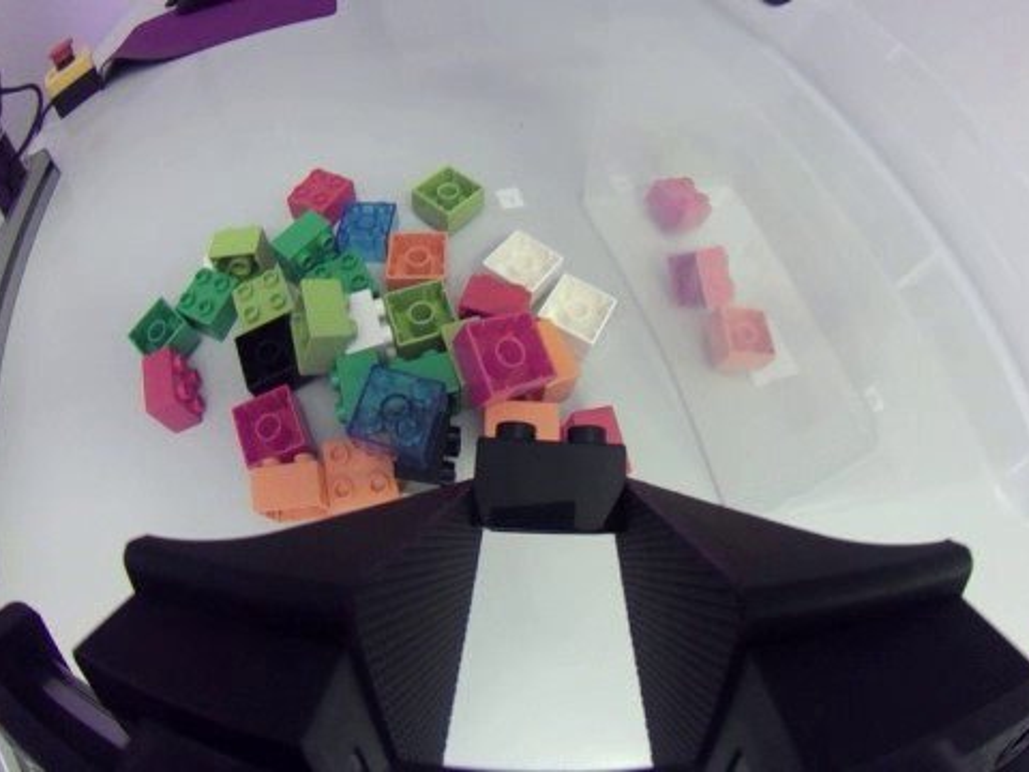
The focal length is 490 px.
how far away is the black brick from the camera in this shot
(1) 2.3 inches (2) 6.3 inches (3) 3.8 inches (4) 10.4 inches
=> (3) 3.8 inches
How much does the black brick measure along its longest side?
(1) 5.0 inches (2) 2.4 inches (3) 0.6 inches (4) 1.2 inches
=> (4) 1.2 inches
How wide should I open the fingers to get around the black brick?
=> 0.7 inches
